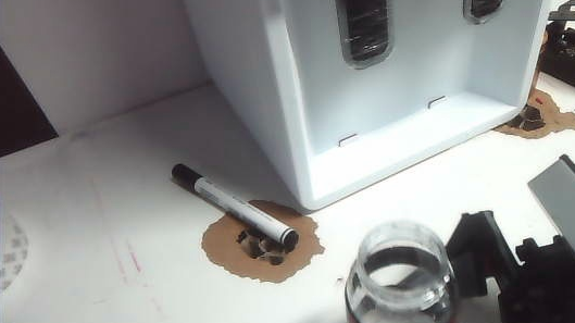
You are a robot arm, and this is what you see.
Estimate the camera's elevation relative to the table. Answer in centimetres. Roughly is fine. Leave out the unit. 34
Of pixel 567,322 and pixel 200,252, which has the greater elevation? pixel 567,322
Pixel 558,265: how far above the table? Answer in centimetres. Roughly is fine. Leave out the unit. 8
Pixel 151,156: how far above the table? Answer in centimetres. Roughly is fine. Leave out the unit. 0
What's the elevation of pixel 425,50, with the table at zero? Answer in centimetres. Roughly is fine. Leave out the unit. 9
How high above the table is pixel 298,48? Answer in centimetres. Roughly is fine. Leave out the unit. 15
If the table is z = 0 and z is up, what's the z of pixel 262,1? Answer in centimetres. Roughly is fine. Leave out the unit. 19
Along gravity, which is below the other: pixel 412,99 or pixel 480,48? pixel 412,99
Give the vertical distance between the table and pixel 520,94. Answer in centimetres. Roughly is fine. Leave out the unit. 3
